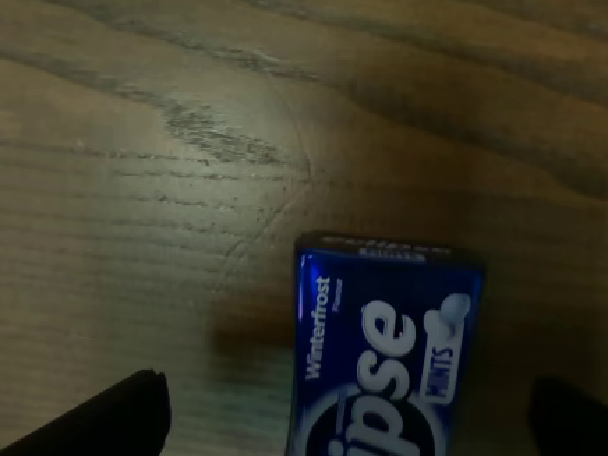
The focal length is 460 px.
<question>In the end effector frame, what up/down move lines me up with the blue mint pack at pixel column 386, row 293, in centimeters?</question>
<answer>up 2.1 cm</answer>
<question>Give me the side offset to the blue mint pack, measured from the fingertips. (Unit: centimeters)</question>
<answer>right 0.6 cm</answer>
